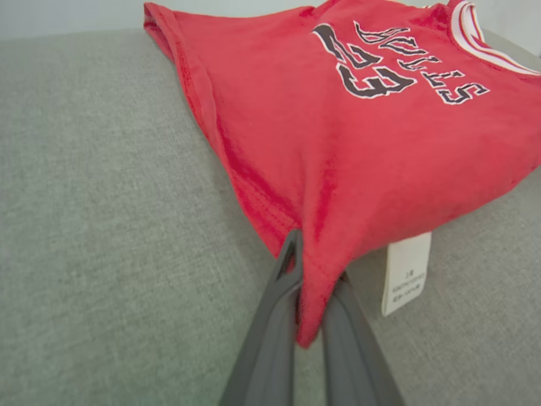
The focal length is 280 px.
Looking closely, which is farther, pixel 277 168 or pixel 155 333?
pixel 277 168

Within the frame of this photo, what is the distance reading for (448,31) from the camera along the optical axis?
1.033ft

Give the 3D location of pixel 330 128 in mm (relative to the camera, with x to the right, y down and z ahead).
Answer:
(35, -44, 161)

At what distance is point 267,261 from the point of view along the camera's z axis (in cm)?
12.4

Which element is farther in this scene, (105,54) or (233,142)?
(105,54)

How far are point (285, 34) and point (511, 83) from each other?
0.730ft

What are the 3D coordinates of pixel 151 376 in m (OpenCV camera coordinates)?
(-0.040, 0.059, 0.099)

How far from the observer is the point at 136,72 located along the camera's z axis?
202 millimetres

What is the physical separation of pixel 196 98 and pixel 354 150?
101 mm

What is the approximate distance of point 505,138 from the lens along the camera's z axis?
17.0cm

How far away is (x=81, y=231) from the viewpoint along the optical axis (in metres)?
0.125

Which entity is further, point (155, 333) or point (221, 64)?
point (221, 64)

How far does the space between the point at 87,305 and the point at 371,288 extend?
0.372 feet

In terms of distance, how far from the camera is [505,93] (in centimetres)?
22.5

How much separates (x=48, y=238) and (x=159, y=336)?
63 mm

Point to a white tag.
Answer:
[406, 273]

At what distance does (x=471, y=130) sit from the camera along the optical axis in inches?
6.93

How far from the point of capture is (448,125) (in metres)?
0.182
